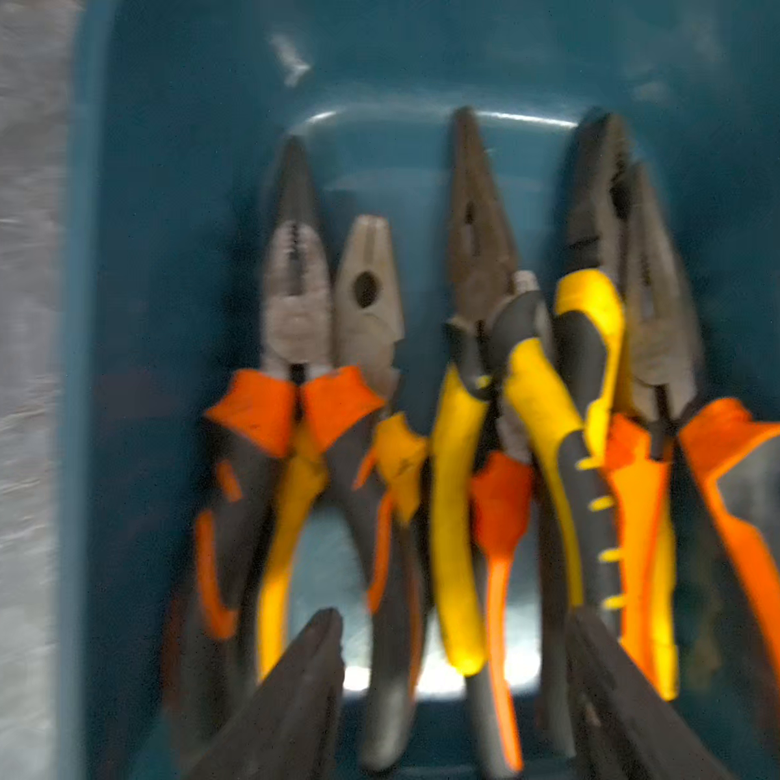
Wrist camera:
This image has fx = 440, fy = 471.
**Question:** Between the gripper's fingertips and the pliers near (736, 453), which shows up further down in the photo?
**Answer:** the gripper's fingertips

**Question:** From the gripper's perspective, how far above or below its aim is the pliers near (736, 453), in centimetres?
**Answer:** 3.0 up

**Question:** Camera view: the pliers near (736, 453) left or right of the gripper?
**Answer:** right

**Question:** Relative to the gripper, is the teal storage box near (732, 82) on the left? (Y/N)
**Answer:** N

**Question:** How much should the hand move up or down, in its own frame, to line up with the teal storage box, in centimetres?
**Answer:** 10.2 up

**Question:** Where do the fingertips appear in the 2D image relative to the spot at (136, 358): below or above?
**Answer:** below

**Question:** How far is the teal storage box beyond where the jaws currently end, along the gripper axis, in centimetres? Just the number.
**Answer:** 7.3

